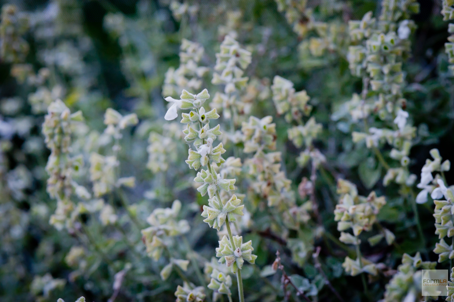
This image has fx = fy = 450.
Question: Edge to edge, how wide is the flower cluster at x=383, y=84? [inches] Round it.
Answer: 2

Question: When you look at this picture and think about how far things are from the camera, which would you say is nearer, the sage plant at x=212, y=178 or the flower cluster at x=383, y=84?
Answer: sage plant

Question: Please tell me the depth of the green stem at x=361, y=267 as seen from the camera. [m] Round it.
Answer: 0.32

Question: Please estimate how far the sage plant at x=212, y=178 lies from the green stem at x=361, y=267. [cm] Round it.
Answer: 13

